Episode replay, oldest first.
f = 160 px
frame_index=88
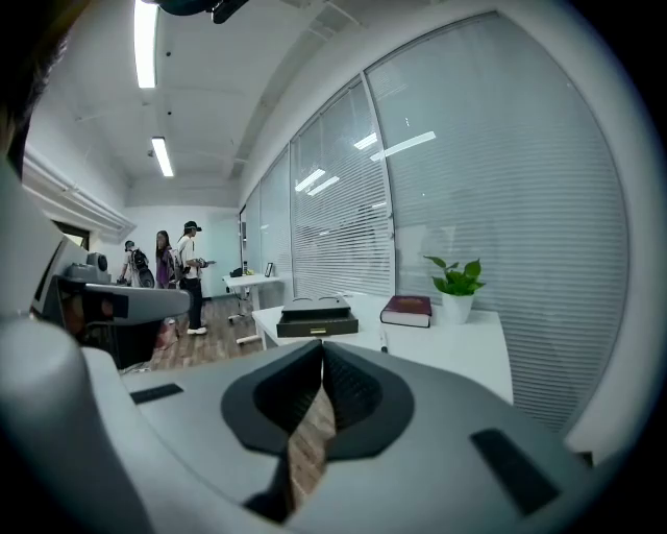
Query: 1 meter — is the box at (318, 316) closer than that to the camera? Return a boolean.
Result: True
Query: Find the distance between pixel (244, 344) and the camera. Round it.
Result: Roughly 1.7 meters.
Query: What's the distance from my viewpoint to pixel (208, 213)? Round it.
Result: It's about 3.4 meters away.
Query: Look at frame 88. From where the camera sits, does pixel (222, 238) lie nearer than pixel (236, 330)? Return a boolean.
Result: False
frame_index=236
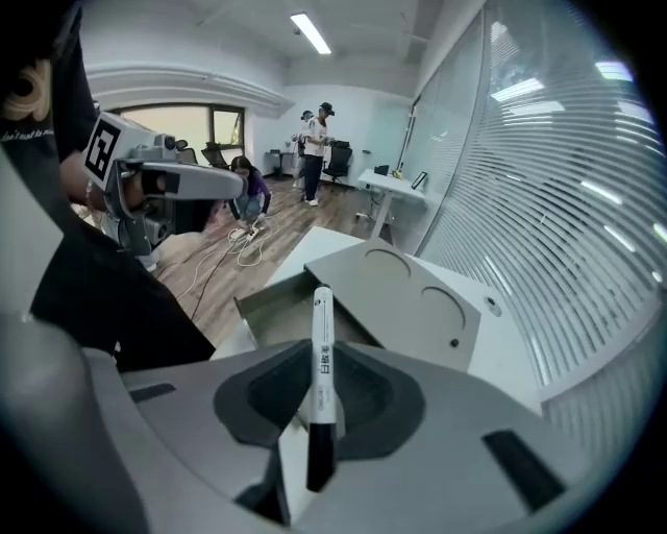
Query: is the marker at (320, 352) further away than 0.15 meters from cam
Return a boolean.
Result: False
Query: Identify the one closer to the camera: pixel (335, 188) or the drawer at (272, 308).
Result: The nearer one is the drawer at (272, 308).
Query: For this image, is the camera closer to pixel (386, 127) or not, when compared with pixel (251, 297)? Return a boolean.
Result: False
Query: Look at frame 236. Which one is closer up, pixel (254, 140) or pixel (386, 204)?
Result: Pixel (386, 204) is closer to the camera.
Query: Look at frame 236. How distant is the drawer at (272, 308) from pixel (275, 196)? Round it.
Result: About 2.9 meters.
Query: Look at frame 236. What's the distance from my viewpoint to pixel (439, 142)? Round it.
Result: Looks like 1.0 meters.
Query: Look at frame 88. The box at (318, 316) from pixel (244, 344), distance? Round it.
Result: ~1.7 meters
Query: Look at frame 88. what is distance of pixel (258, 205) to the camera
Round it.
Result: 2.5 meters or so.
